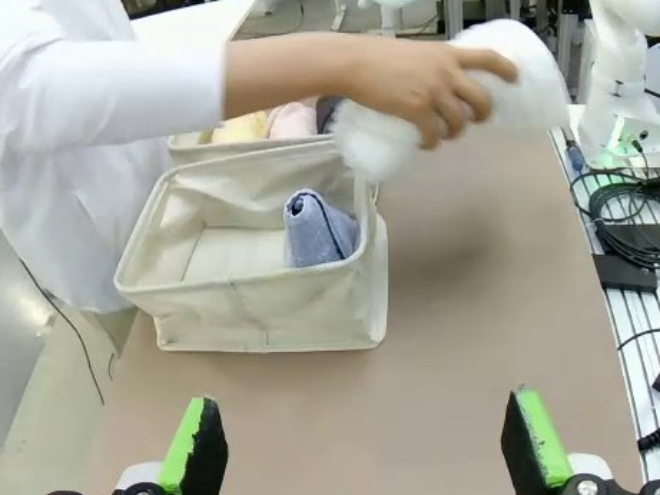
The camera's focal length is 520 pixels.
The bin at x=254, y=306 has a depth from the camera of 0.527 m.
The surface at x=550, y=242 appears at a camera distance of 0.641 m.
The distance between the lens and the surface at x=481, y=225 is 0.678 m.
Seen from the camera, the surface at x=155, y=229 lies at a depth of 0.647 m.
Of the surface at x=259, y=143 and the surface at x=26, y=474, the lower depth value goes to the surface at x=259, y=143.
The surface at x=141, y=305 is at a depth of 0.539 m.
